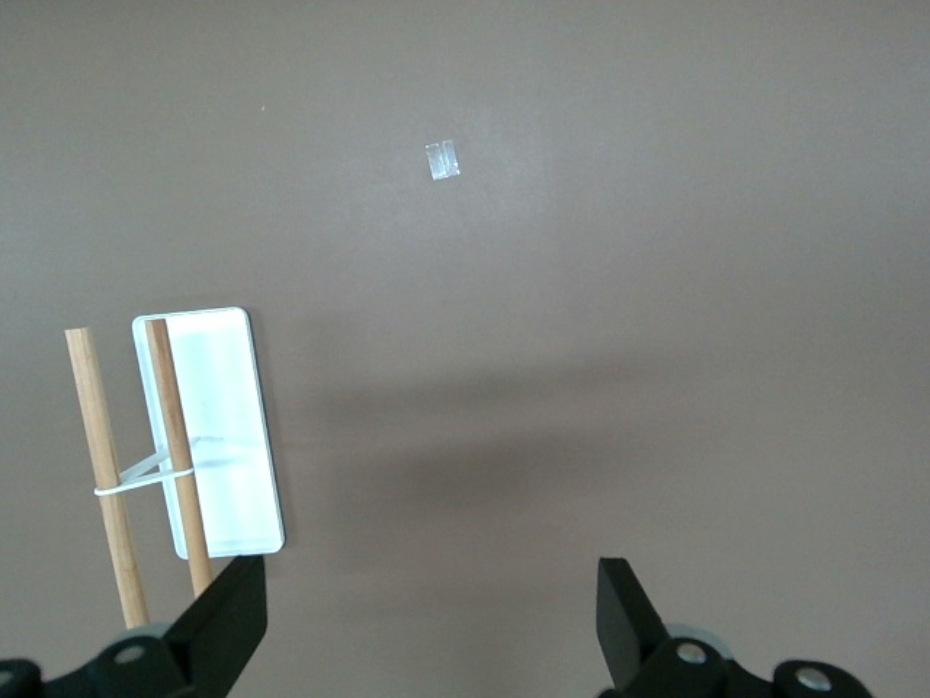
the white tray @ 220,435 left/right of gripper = left
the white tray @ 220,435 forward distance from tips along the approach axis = 36.3 centimeters
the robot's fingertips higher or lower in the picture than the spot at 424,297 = lower
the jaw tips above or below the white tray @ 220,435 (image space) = below
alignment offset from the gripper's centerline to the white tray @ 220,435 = 22.6 centimeters to the left, 4.6 centimeters down
